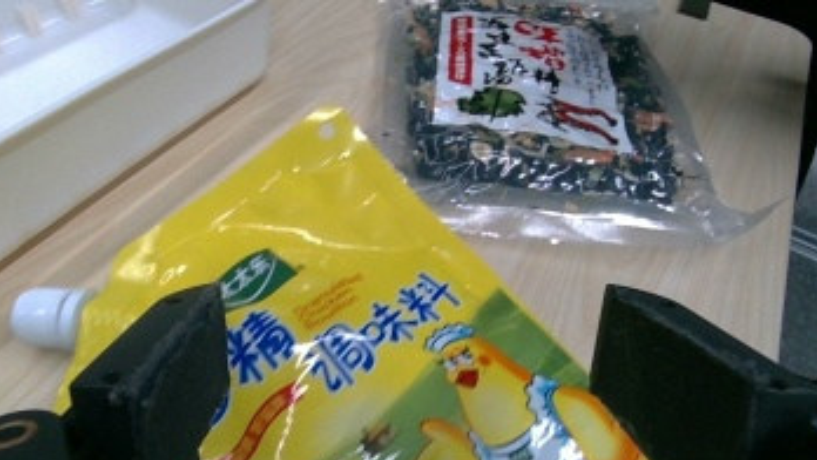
Which side of the white cap at (45, 310) would I tap, left or right as seen in the image, to move it farther from the yellow pouch? -> right
If you packed items into a bag while scanning the picture left to right, would the white cap at (45, 310) go in after the yellow pouch? -> no
Once the picture is rotated 180 degrees, which would have the smaller top-origin y pixel value, the yellow pouch or the white cap at (45, 310)? -> the yellow pouch
